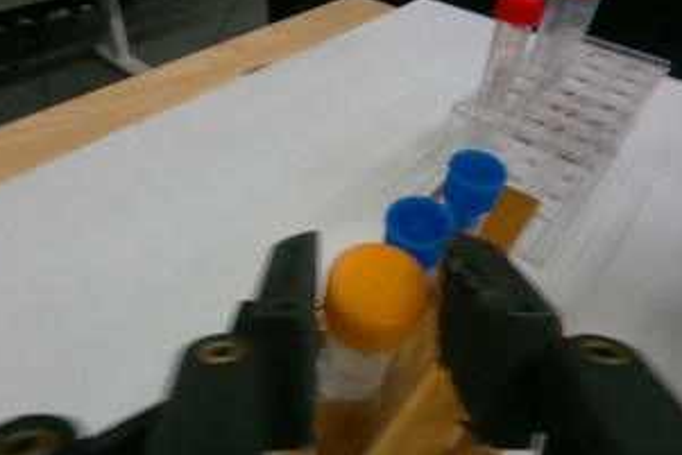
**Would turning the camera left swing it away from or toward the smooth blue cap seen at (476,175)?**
away from

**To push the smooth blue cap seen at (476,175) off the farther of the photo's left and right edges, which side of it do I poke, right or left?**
right

